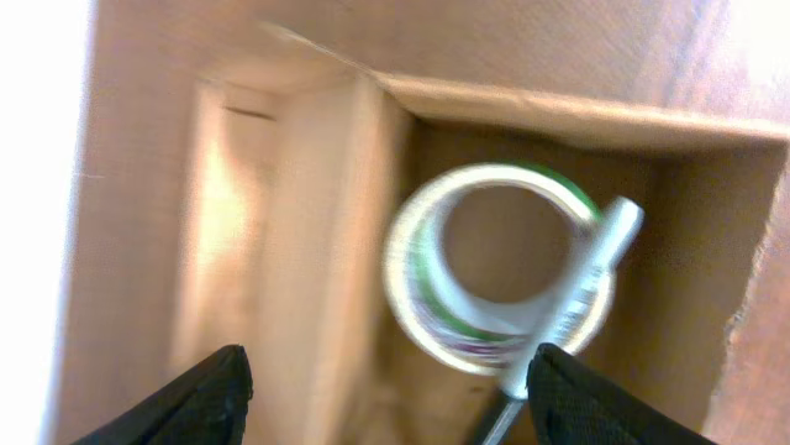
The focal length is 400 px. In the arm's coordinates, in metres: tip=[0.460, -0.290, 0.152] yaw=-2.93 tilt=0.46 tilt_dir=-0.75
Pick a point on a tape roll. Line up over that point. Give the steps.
Tape roll: pixel (467, 329)
Going straight down, the gripper lands at: (464, 260)
Error right in the image ≈ 0.008 m
Error up in the image ≈ -0.023 m
Image right, in the arm's axes = (cos(yaw), sin(yaw)) = (cos(-2.93), sin(-2.93)) = (-0.978, -0.210)
Image up, in the arm's axes = (-sin(yaw), cos(yaw)) = (0.210, -0.978)
Move = error right * image right + error up * image up = 0.008 * (-0.978, -0.210) + (-0.023) * (0.210, -0.978) = (-0.013, 0.021) m
Goal = tip + move = (0.460, -0.290) + (-0.013, 0.021) = (0.447, -0.269) m
Distance to move = sqrt((-0.013)^2 + 0.021^2) = 0.025 m
Already lined up (within 0.02 m)? 0.025 >= 0.02, so no
